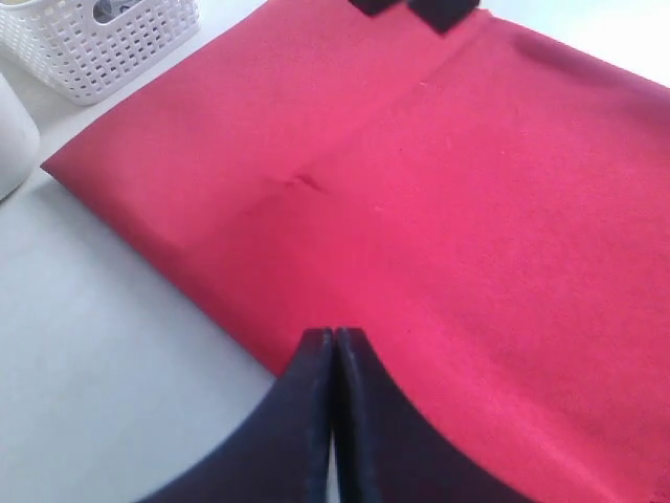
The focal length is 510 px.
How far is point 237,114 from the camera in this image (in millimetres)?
373

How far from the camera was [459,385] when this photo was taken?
0.819ft

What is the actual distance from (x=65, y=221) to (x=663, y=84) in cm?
41.1

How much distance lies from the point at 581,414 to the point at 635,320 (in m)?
0.06

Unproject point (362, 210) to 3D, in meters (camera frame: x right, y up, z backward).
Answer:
(0.018, 0.011, -0.312)

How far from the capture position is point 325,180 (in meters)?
0.33

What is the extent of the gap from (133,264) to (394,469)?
0.27 m

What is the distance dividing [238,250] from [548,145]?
205 millimetres

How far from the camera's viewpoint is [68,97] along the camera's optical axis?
394 mm

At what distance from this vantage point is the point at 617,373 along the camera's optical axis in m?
0.25

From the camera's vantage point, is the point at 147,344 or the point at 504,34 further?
the point at 504,34

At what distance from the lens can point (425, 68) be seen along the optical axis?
14.94 inches

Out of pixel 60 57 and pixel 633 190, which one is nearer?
pixel 633 190

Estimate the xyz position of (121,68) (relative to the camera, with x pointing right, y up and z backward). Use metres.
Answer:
(-0.160, 0.121, -0.394)

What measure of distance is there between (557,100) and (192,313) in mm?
274

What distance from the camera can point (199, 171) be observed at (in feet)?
1.11

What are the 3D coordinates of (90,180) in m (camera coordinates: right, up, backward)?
(-0.156, 0.031, -0.334)

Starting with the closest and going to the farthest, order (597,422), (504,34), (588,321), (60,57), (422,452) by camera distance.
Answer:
(422,452) → (597,422) → (588,321) → (60,57) → (504,34)

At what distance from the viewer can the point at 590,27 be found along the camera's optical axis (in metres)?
0.40

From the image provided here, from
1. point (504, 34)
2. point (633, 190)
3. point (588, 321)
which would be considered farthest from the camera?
point (504, 34)

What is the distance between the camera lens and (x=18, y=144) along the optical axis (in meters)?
0.34

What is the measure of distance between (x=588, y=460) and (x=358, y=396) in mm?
193

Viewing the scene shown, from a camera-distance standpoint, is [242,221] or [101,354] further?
[242,221]
